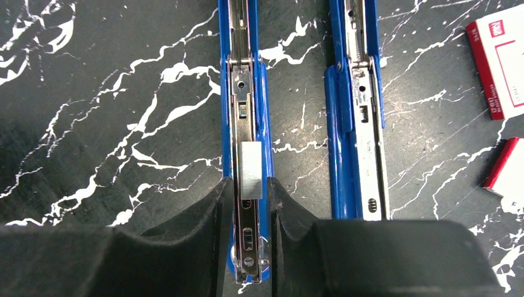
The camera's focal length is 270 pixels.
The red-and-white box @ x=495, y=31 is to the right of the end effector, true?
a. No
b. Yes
b
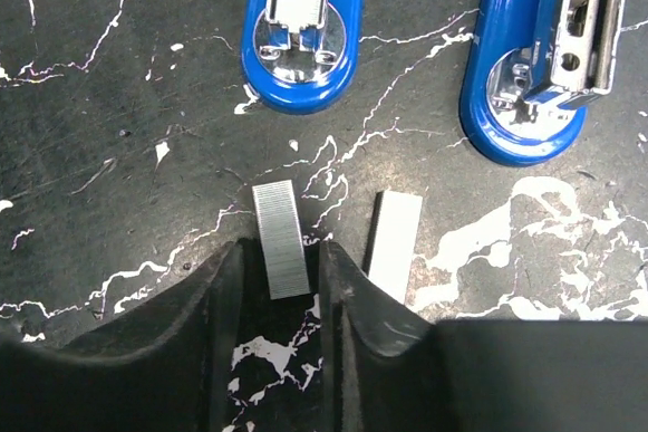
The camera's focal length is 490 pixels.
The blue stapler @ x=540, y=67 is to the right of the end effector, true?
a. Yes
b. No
a
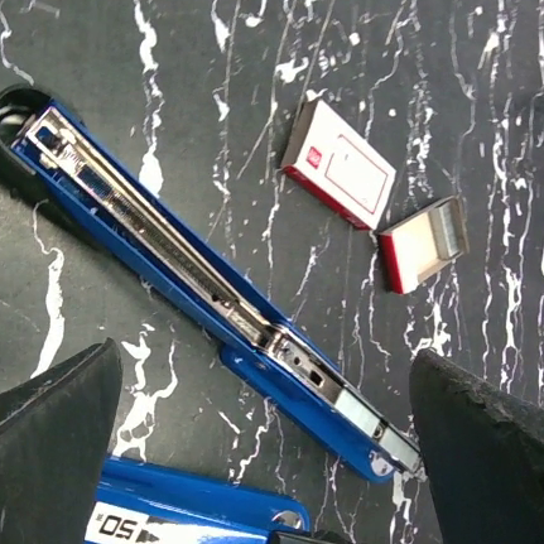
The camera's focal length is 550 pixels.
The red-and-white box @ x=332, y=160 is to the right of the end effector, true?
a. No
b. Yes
b
